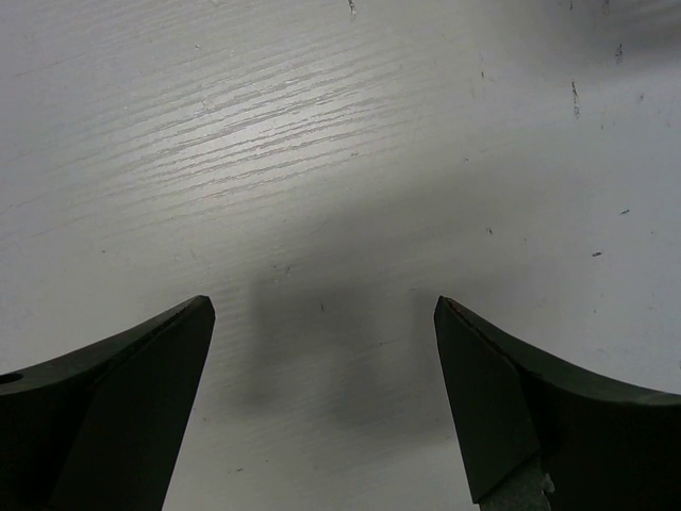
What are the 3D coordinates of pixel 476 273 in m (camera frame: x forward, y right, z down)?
(0.187, 0.061, 0.005)

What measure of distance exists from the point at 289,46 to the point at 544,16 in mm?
104

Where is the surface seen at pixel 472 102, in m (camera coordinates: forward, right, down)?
(0.173, 0.055, -0.066)

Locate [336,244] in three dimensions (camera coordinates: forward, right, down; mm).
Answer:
(182, -2, -8)

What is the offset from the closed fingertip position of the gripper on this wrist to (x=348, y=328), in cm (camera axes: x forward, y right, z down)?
(4.0, 1.0, 1.4)

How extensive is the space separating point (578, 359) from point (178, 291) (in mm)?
188

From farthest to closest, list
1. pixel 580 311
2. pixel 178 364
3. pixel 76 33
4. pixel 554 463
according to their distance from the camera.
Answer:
pixel 580 311 > pixel 76 33 > pixel 178 364 > pixel 554 463

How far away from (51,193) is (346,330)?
13.8cm

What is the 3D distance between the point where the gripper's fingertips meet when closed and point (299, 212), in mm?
49

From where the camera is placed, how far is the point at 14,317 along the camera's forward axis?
181mm

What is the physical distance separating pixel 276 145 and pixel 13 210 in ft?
0.373

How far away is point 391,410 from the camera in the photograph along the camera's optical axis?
198 millimetres

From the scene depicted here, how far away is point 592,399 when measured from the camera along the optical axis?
62 mm

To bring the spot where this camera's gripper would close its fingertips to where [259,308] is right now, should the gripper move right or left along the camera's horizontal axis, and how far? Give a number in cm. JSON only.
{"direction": "left", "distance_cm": 3.0}

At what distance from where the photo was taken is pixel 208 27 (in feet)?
0.534

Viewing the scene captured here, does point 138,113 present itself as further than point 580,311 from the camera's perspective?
No

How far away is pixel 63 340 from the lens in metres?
0.184

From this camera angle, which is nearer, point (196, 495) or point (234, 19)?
point (234, 19)

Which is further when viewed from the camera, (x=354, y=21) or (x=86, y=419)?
(x=354, y=21)

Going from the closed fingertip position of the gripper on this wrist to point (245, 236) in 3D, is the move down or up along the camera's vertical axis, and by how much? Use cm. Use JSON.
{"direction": "up", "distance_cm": 2.7}

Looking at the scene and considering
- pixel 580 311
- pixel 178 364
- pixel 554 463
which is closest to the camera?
pixel 554 463

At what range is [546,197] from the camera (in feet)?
0.596

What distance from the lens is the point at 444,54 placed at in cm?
16.9

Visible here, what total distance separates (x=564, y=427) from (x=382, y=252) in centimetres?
12.2

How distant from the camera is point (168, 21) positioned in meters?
0.162

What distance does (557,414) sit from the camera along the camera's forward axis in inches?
2.68

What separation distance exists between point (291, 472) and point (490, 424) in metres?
0.136
